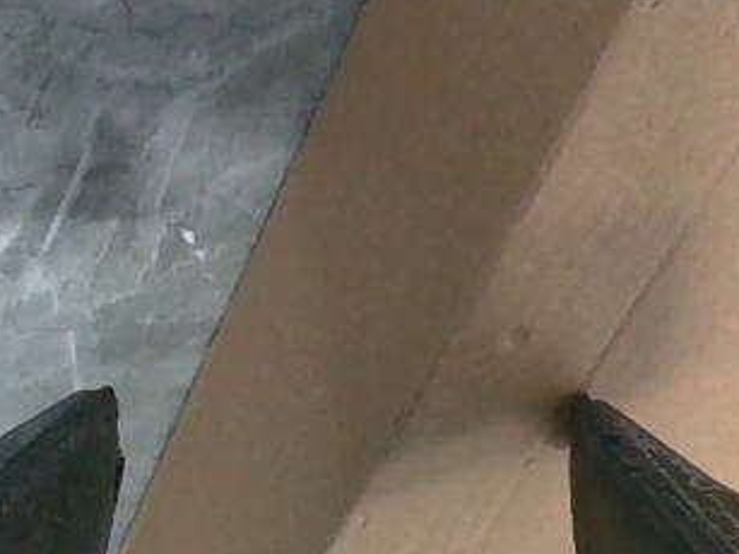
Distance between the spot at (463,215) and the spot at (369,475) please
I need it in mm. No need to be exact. Around 38 mm.
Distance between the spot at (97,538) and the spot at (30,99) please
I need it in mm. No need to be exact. Around 69 mm.
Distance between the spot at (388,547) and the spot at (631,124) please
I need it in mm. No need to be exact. Around 70 mm.
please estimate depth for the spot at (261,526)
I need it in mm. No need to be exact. Estimated at 166 mm.
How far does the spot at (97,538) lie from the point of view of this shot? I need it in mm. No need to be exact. 138 mm, roughly.
